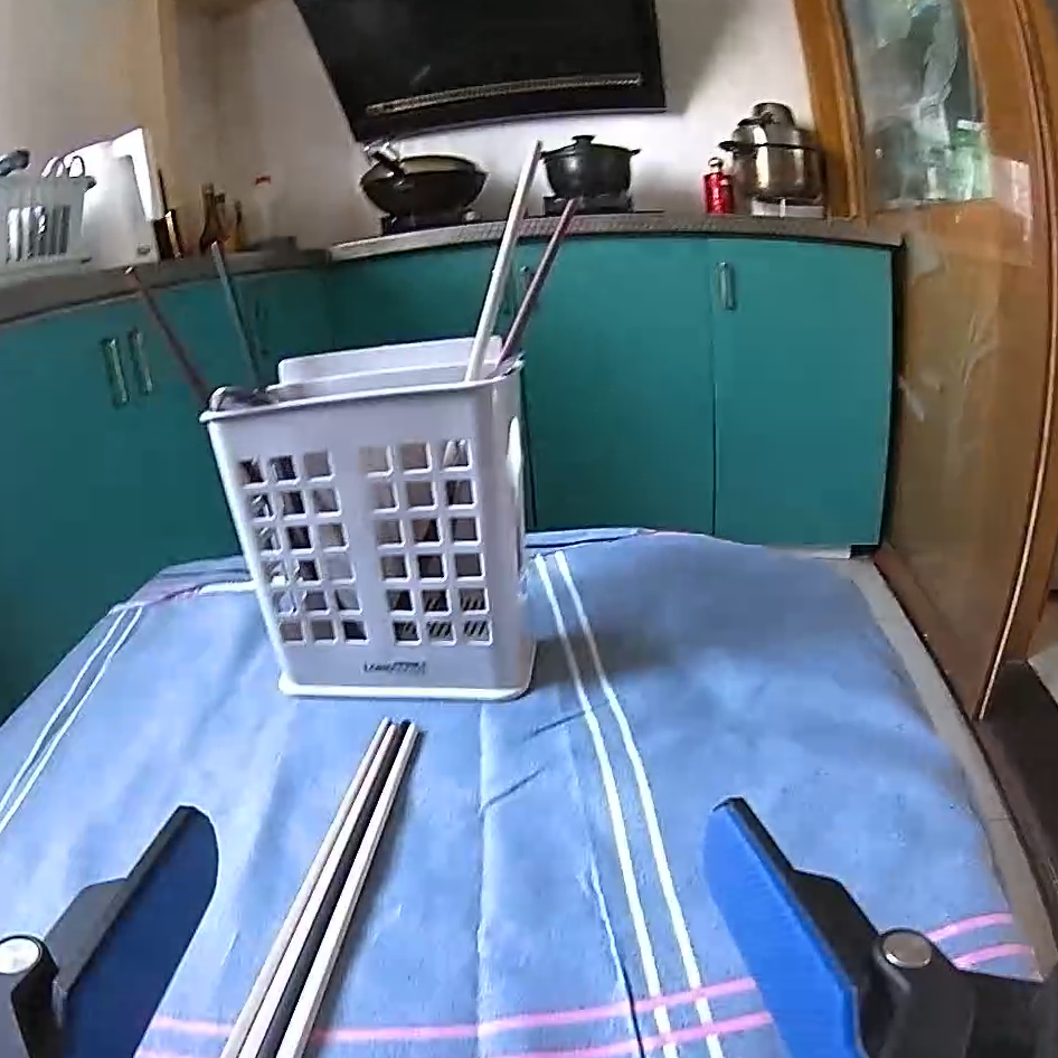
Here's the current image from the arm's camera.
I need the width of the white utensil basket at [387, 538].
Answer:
Approximately 13.8 cm.
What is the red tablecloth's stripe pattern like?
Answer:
The tablecloth is blue rather than red, and it has white and pink stripes.
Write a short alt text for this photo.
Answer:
A white utensil holder and some loose chopsticks sit on a cloth-covered table in a kitchen, with gripper jaws in the foreground.
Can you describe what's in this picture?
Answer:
A gripper with two blue-faced jaws is over a table holding chopsticks and a white plastic holder with square holes, with green cabinets, a wok and pots on the counter behind.
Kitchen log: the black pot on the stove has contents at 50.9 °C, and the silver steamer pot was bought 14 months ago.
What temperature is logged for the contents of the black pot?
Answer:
50.9 °C
